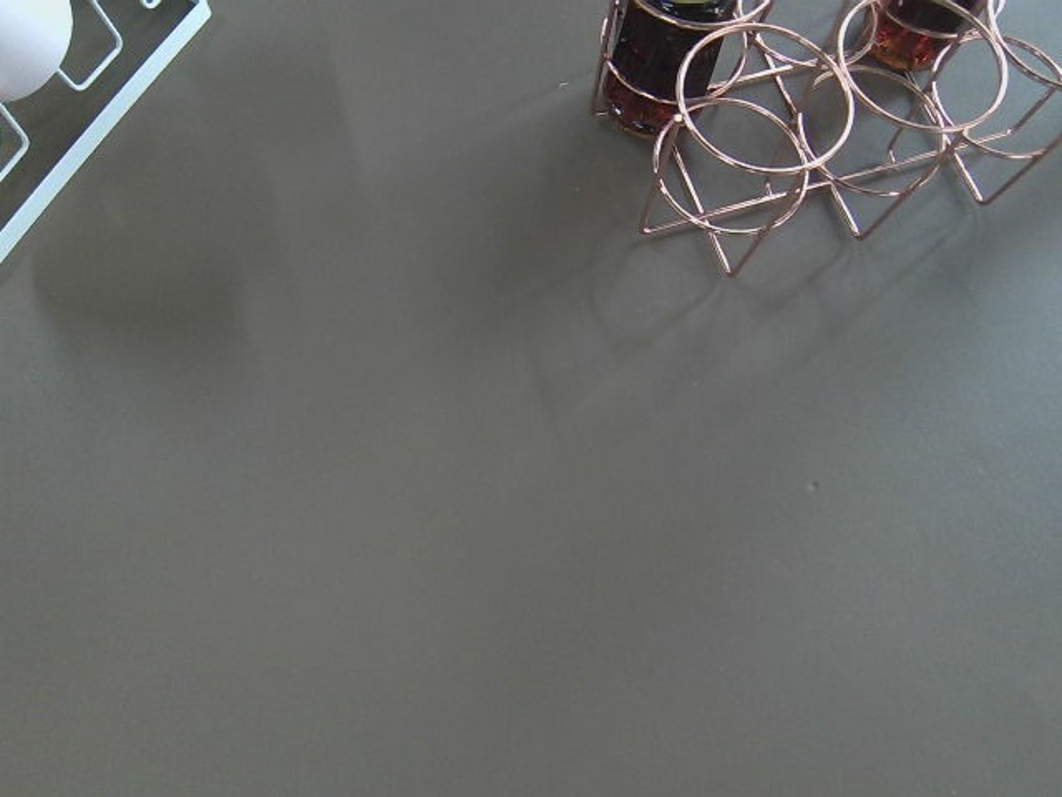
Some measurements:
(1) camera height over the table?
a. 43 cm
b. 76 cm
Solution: a. 43 cm
